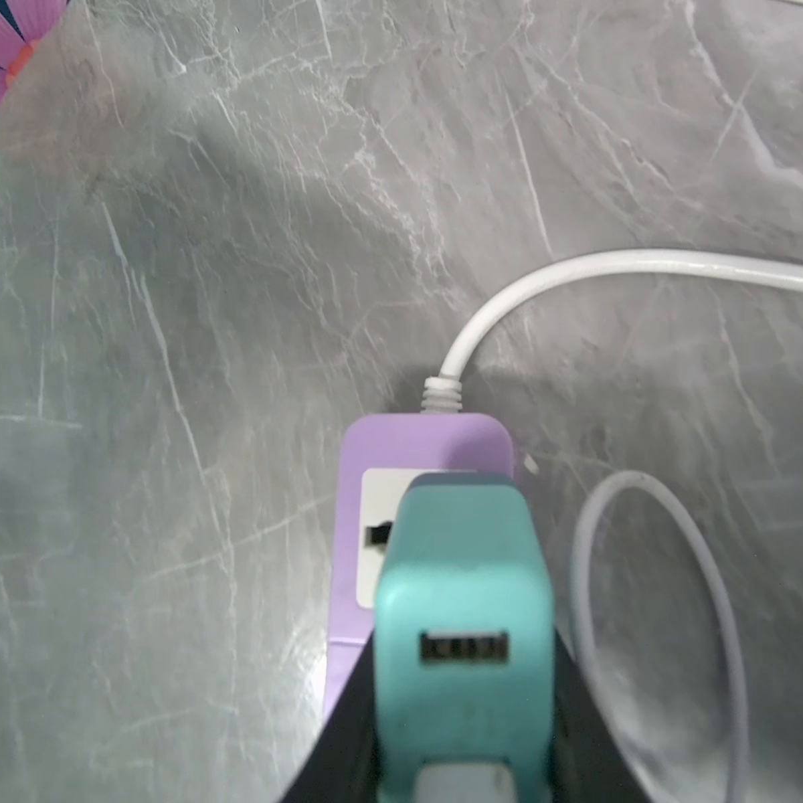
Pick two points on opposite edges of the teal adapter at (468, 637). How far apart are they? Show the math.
Physical size ≈ 2.6 cm
Edges: (373, 637), (555, 637)
Size in the image = 555 − 373 = 182 px
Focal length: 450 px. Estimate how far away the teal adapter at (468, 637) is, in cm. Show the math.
Distance from the camera = focal length × physical size / size in the image = 450 × 2.6 / 182 = 6.4 cm
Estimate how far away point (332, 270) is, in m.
0.141
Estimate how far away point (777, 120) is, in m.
0.126
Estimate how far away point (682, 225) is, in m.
0.126
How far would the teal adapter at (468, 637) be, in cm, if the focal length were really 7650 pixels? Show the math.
Distance from the camera = focal length × physical size / size in the image = 7650 × 2.6 / 182 = 109.3 cm
